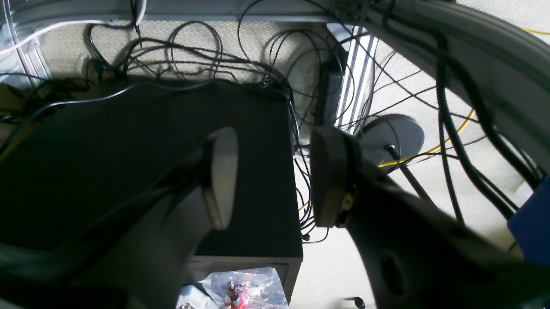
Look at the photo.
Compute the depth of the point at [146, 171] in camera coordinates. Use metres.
0.358 metres

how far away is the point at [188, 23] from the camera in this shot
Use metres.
0.545 metres

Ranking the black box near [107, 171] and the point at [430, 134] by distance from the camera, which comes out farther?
the point at [430, 134]

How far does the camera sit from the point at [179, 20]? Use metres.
0.509 metres

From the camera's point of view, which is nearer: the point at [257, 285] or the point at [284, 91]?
the point at [257, 285]

